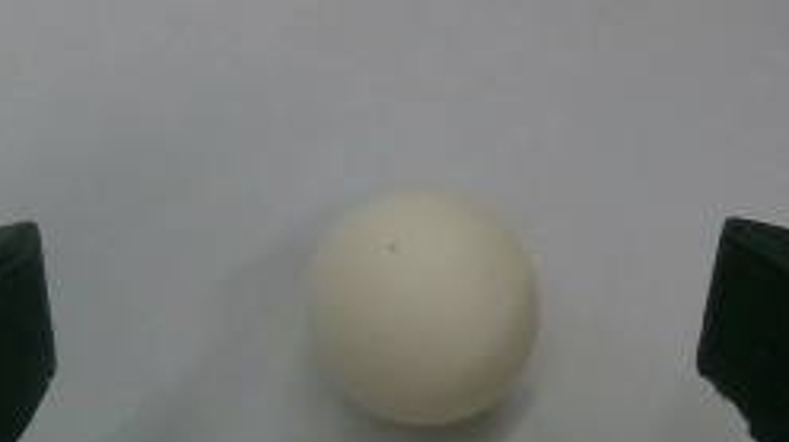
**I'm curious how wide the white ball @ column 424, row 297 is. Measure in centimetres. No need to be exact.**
4

